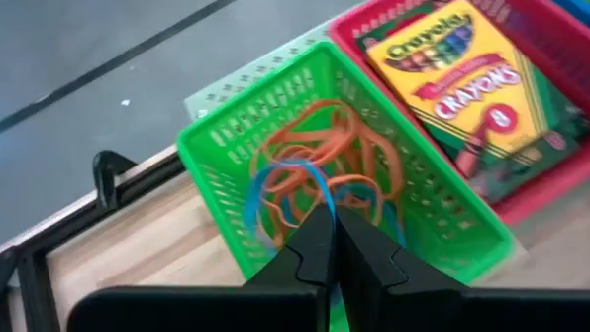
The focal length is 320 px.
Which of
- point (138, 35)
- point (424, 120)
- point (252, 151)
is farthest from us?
point (138, 35)

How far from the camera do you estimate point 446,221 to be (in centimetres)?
17.4

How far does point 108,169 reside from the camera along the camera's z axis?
0.393m

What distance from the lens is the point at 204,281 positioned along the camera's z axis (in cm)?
35.1

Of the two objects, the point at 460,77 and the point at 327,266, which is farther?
the point at 460,77

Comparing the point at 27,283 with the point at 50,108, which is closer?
the point at 27,283

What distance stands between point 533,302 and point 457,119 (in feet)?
0.519

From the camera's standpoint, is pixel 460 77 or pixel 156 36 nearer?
pixel 460 77

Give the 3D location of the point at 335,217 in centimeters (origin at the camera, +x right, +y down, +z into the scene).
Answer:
(1.2, 1.5, 9.4)

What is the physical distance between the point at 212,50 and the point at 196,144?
67.25 inches

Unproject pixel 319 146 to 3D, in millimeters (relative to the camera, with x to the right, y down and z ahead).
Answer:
(16, -13, 211)

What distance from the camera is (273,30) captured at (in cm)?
171.9

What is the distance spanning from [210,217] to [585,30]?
1.168 feet

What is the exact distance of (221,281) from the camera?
0.348 metres

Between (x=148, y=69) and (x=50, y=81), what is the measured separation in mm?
635

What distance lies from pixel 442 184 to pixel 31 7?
294.3 centimetres

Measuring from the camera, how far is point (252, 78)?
0.269 m

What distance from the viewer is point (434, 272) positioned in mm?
63

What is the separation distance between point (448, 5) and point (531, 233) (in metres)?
0.243

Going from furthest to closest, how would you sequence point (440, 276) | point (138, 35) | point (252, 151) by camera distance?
point (138, 35)
point (252, 151)
point (440, 276)

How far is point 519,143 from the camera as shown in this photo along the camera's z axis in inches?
6.45

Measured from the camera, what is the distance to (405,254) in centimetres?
6.9

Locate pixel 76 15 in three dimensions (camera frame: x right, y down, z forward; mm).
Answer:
(-1405, -969, 2068)
